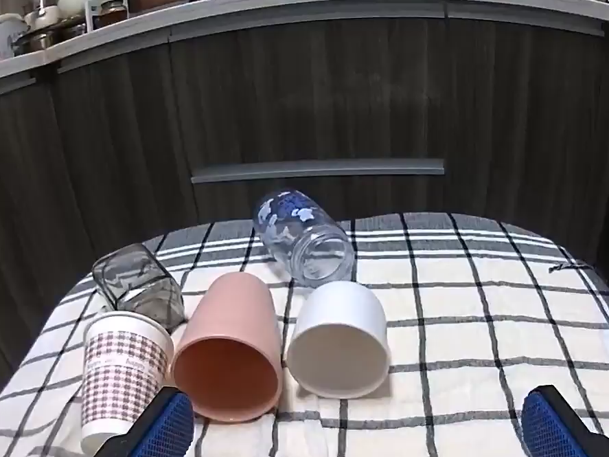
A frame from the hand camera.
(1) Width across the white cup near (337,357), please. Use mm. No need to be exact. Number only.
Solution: 60
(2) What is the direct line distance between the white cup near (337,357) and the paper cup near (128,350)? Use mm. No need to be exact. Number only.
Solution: 140
